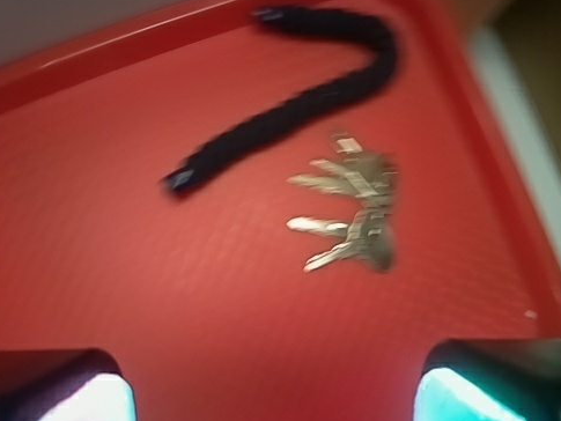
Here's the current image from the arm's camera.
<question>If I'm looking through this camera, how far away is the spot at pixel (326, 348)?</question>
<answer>22.0 centimetres</answer>
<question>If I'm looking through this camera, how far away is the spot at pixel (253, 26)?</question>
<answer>25.6 centimetres</answer>
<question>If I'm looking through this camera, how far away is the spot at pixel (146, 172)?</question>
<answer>23.1 centimetres</answer>
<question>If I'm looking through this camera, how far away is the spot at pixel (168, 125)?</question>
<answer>23.8 centimetres</answer>
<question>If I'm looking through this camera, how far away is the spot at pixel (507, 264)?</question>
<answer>24.2 centimetres</answer>
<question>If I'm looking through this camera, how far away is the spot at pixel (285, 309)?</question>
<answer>22.3 centimetres</answer>
